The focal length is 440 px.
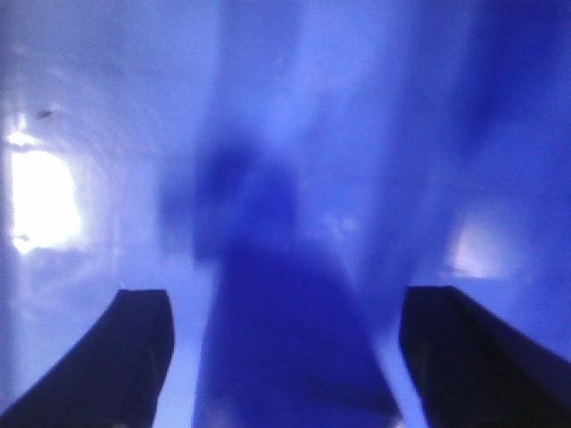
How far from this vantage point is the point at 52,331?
15.8 centimetres

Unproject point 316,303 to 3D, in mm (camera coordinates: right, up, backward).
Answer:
(11, -39, -165)

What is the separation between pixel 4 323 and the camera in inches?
6.09

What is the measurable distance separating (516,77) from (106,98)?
14.2 cm

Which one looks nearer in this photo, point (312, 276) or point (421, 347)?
point (421, 347)

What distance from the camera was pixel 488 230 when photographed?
17.6 centimetres

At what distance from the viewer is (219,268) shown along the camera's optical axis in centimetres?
16.3

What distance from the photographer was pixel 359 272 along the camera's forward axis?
0.562ft

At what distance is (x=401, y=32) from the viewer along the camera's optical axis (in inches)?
5.95

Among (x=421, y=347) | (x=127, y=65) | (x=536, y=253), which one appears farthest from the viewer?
(x=536, y=253)

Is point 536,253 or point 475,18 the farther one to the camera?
point 536,253

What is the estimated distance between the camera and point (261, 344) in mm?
161

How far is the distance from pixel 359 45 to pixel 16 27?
106mm

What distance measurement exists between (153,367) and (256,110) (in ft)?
0.289

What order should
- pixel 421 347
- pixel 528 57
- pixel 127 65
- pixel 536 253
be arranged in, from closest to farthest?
pixel 421 347 < pixel 127 65 < pixel 528 57 < pixel 536 253

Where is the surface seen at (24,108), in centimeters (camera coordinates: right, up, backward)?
(-8.1, 2.8, -13.9)

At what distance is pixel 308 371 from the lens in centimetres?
15.6

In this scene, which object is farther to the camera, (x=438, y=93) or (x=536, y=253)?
(x=536, y=253)

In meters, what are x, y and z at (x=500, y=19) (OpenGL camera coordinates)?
(0.074, 0.063, -0.155)

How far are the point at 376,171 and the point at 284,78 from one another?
0.048 meters

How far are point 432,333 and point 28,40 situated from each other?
13.8 cm

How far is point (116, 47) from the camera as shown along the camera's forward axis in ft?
0.452
